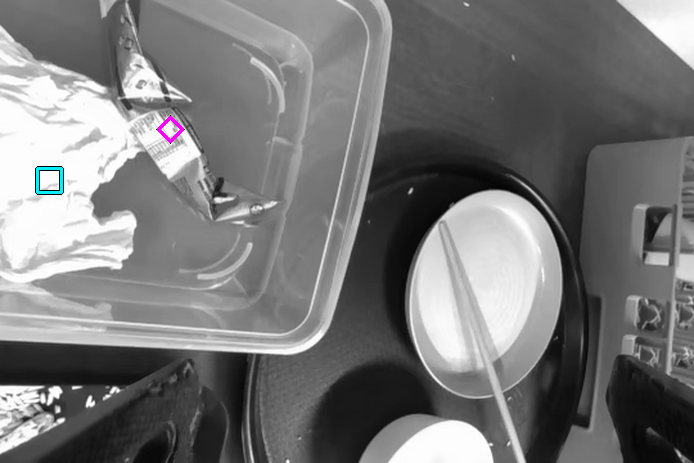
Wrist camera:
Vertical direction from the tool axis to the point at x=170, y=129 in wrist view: Up.
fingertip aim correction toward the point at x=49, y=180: Left: 171 mm / up: 8 mm.
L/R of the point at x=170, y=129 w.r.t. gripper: Left.
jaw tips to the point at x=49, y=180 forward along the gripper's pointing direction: 117 mm.
